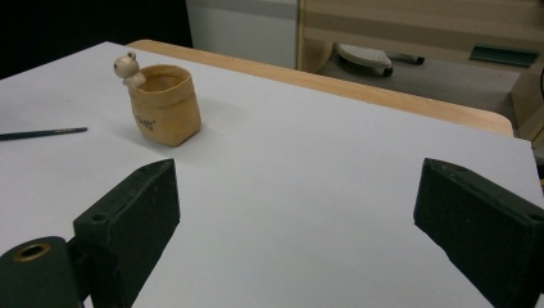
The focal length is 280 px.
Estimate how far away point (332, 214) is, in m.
0.27
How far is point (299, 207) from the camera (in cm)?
27.3
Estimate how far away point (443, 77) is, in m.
1.78
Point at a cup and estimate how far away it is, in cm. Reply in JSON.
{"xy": [163, 104], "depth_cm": 30.5}
